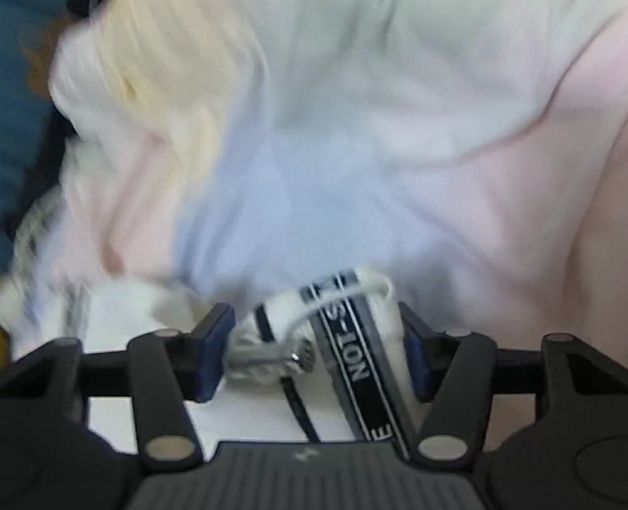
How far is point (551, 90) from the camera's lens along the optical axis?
4.88 inches

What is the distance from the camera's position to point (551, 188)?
13.1cm

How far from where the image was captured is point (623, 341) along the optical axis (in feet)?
0.355

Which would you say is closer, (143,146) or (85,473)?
(85,473)

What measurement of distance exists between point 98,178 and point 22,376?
0.435 meters

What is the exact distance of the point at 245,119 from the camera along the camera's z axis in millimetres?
280

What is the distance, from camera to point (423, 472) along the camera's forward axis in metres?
0.057

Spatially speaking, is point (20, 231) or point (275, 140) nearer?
point (275, 140)

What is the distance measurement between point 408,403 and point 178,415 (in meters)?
0.065

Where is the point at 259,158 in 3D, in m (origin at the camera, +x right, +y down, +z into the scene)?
(-0.032, -0.057, 0.270)

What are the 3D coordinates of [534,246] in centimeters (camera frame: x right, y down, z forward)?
(7.0, -0.1, 13.7)

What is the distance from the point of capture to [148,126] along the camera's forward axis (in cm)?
40.2

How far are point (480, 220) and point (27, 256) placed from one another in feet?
3.743

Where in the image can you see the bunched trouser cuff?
[350,336]

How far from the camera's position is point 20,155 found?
4.552 feet

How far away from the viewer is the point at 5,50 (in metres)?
1.308

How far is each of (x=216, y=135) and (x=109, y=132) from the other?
0.227 metres

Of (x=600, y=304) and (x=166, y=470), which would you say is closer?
(x=166, y=470)
